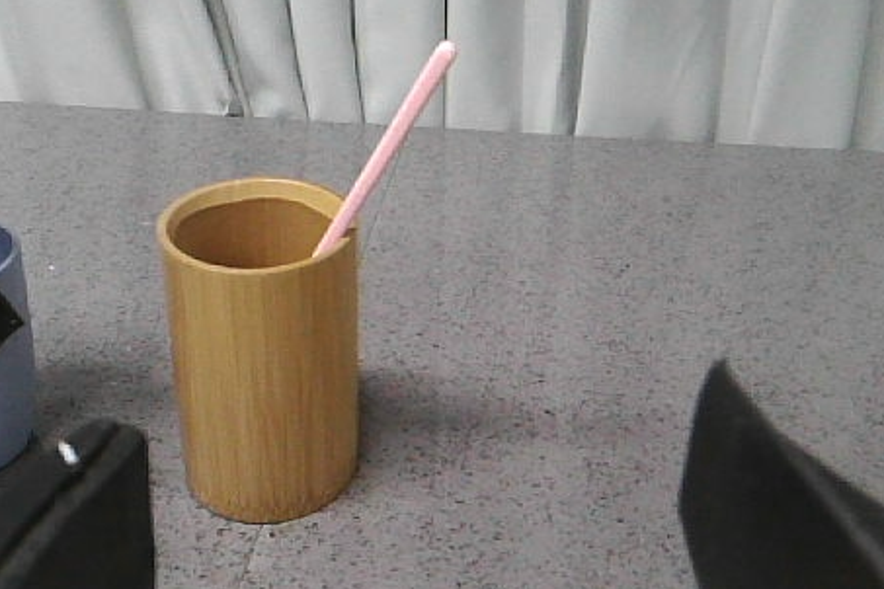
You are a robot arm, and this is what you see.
Tip to tip, the bamboo cylinder located at [262, 311] measures about 5.9 inches.
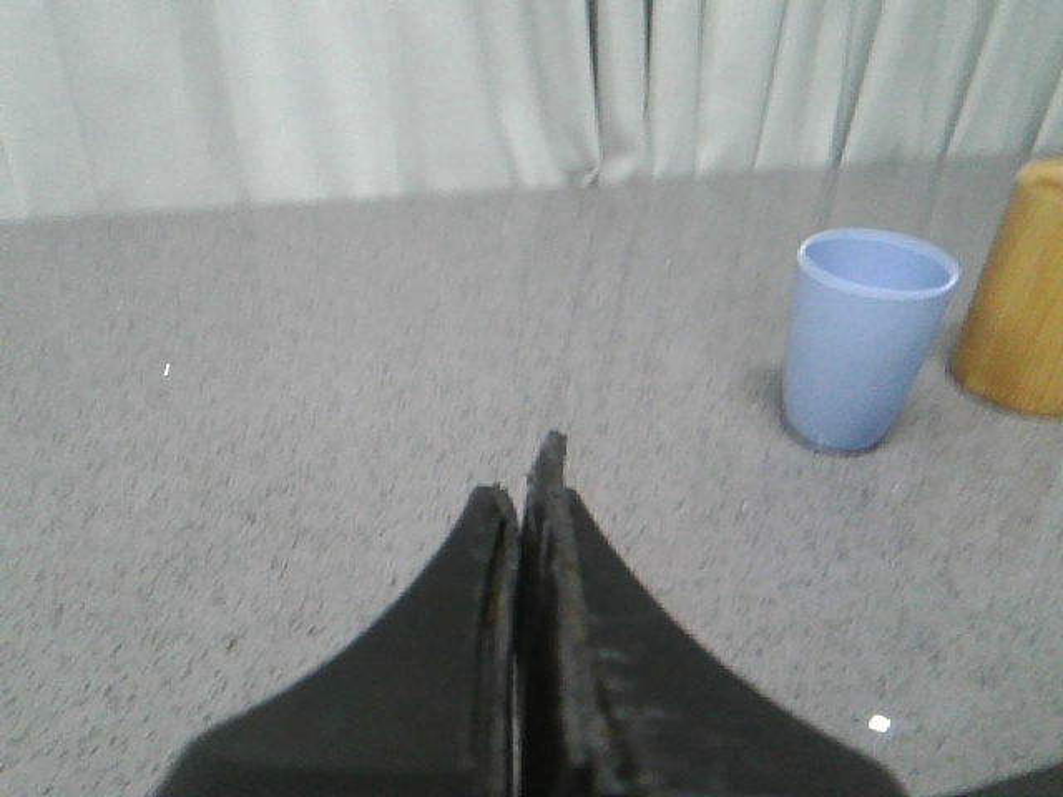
Tip to tip, the blue cup located at [869, 364] measures about 4.8 inches.
